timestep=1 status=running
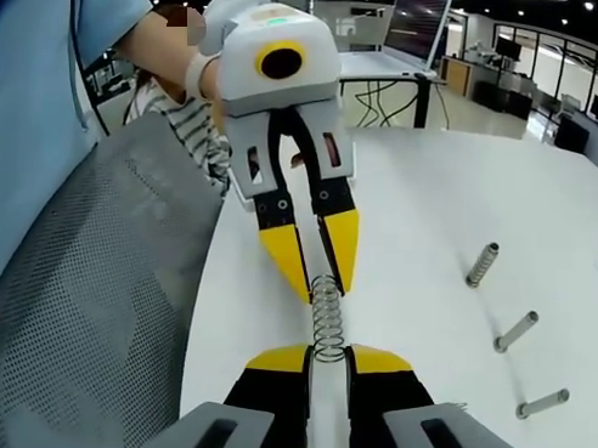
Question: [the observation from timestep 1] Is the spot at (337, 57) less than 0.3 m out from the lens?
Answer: Yep

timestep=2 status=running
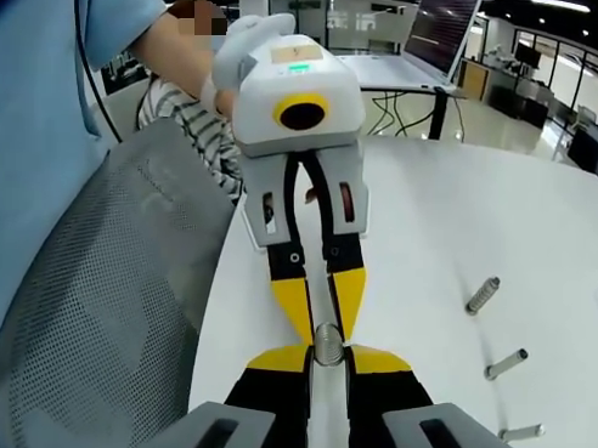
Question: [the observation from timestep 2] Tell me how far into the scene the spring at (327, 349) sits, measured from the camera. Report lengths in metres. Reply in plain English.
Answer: The camera is 0.124 m from the spring at (327, 349).

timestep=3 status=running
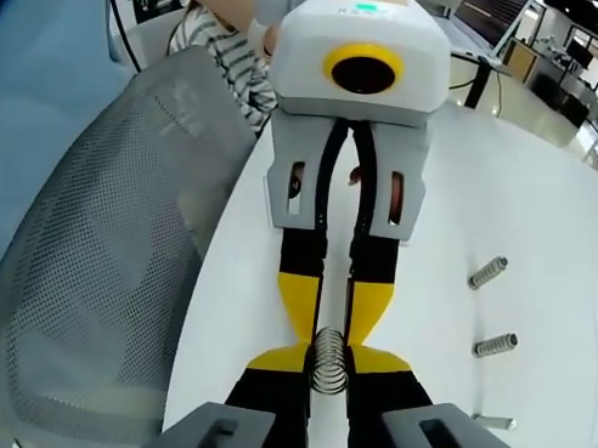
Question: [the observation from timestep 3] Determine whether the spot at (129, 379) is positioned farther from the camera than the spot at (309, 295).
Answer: Yep

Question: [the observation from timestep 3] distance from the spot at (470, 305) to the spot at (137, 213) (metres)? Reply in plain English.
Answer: Approximately 0.351 m.

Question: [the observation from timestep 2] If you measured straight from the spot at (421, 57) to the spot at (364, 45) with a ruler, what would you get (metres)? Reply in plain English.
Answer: ~5.635 m

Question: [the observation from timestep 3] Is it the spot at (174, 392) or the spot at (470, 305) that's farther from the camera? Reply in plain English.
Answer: That would be the spot at (470, 305).

